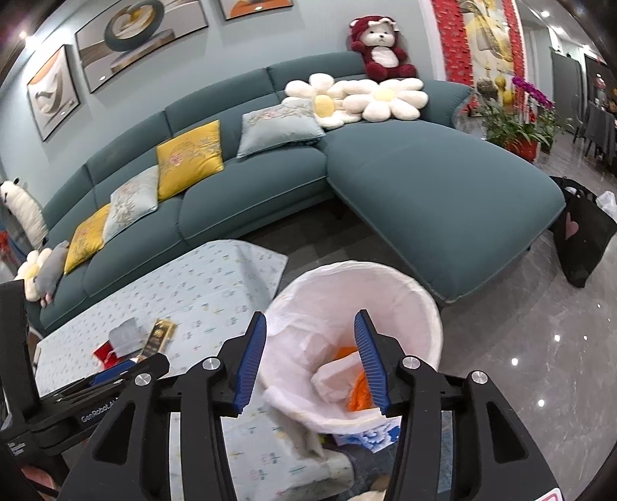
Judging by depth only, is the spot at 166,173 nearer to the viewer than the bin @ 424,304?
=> No.
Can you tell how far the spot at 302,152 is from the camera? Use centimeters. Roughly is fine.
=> Approximately 99cm.
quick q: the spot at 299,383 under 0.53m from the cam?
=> Yes.
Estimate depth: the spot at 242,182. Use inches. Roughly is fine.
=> Approximately 37in.
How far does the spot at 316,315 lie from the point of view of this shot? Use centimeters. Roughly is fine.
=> Approximately 42cm.
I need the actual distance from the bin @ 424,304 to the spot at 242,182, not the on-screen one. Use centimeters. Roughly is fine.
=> Approximately 87cm.
